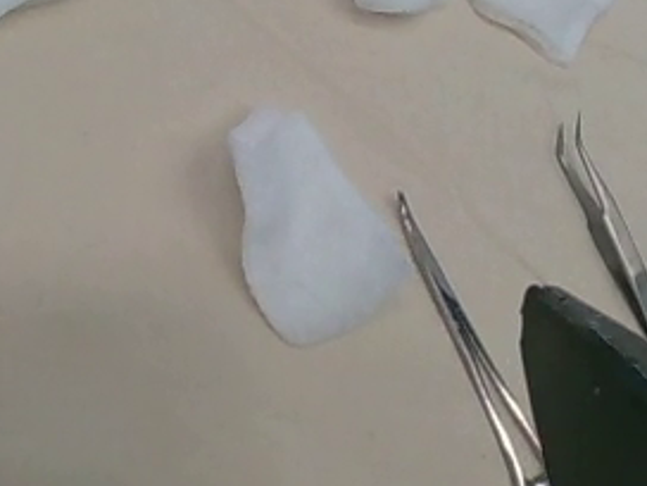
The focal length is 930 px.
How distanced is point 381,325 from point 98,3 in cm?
13.4

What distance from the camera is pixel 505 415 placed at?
294mm

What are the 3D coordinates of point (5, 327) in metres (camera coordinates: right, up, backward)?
(-0.083, -0.022, -0.244)

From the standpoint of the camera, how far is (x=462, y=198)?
1.034 ft

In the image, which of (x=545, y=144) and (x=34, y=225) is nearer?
(x=34, y=225)

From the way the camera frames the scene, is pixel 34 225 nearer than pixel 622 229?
Yes

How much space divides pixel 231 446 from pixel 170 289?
4.6 centimetres

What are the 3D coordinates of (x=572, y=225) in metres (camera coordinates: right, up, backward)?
(0.087, 0.007, -0.330)

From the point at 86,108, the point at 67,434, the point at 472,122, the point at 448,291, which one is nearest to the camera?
the point at 67,434

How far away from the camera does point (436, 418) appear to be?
284 millimetres

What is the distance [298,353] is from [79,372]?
0.063 meters

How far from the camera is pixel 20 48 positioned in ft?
0.889

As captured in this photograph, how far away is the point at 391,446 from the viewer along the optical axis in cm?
27.5

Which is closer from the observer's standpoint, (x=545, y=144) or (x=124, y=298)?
(x=124, y=298)

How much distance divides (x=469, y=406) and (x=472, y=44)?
134 millimetres

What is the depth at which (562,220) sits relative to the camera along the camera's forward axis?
0.329 m

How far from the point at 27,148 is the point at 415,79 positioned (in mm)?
137

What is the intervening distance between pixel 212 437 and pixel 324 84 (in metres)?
0.122

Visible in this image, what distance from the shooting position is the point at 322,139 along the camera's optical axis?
302 millimetres

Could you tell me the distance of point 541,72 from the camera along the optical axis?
349 millimetres

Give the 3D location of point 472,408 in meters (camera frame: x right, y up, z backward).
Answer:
(0.045, -0.050, -0.290)

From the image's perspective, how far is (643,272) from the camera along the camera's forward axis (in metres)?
0.334

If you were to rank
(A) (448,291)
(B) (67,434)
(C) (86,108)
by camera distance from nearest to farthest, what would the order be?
(B) (67,434) → (C) (86,108) → (A) (448,291)
